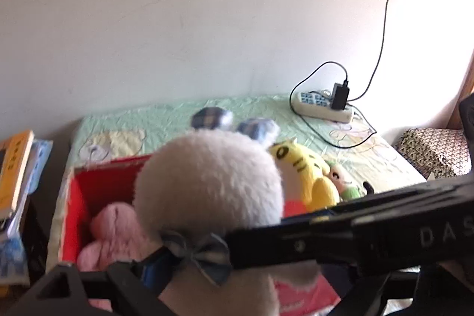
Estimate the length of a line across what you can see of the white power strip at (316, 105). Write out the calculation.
True span ≈ 17.4 cm
Endpoints: (291, 100), (353, 112)
Apparent span = √((353 − 291)² + (112 − 100)²) = 63 px
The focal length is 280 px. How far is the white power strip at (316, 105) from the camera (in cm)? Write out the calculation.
Distance from the camera = focal length × true span / apparent span = 280 × 17.4 / 63 = 77.3 cm
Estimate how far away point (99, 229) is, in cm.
26.1
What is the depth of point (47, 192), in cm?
69.2
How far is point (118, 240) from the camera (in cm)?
26.1
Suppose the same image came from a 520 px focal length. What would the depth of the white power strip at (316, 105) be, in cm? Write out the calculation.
Distance from the camera = focal length × true span / apparent span = 520 × 17.4 / 63 = 143.6 cm
